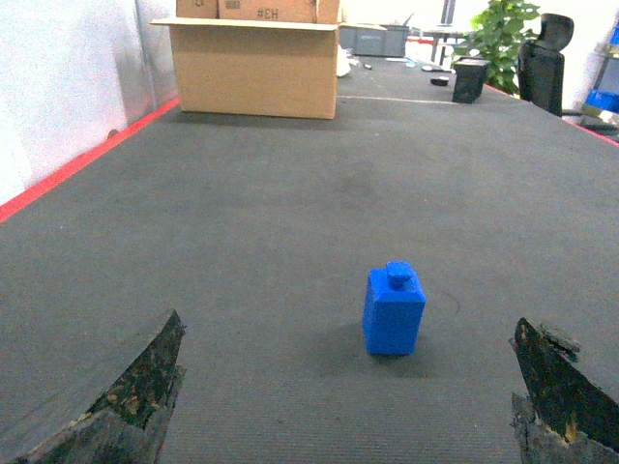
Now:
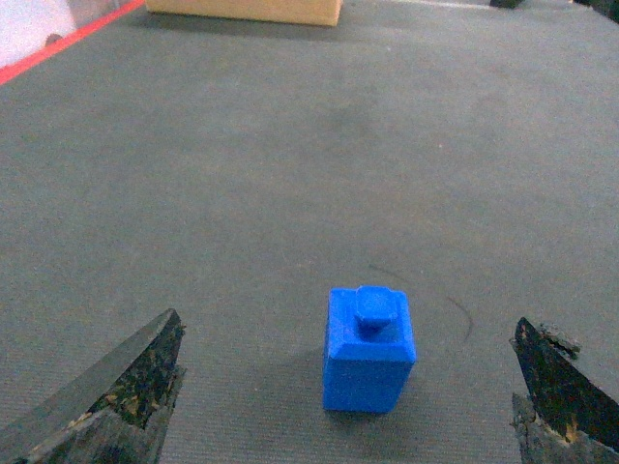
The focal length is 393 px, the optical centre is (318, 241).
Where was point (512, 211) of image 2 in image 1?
[481, 240]
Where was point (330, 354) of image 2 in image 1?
[375, 300]
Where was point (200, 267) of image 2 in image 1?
[268, 278]
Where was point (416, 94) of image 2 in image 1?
[402, 166]
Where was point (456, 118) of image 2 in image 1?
[435, 181]
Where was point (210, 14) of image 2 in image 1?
[232, 112]
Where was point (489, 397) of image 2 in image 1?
[475, 344]
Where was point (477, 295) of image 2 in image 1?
[461, 289]
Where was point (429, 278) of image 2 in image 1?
[427, 281]
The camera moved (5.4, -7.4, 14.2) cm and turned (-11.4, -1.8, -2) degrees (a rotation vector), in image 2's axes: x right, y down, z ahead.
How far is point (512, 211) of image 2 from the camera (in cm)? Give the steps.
Match in image 1: (481, 240)
Lens distortion: small
Without the rotation = (481, 240) rotated by (11.4, 1.8, 2) degrees = (500, 166)
Shift in y = 166 - 211 = -45 px
Pixels from centre = 166 - 241 = -75 px
Depth = (focal length × move down - pixels from centre × move ahead) / shift = (393 × (-7.4) - (-75) × 14.2) / (-45) = (-2908.2 - (-1065)) / (-45) = -1843.2 / (-45) = 41.0 cm
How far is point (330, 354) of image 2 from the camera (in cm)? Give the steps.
Match in image 1: (375, 300)
Lens distortion: small
Without the rotation = (375, 300) rotated by (11.4, 1.8, 2) degrees = (386, 224)
Shift in y = 224 - 354 = -130 px
Pixels from centre = 224 - 241 = -17 px
Depth = (focal length × move down - pixels from centre × move ahead) / shift = (393 × (-7.4) - (-17) × 14.2) / (-130) = (-2908.2 - (-241.4)) / (-130) = -2666.8 / (-130) = 20.5 cm
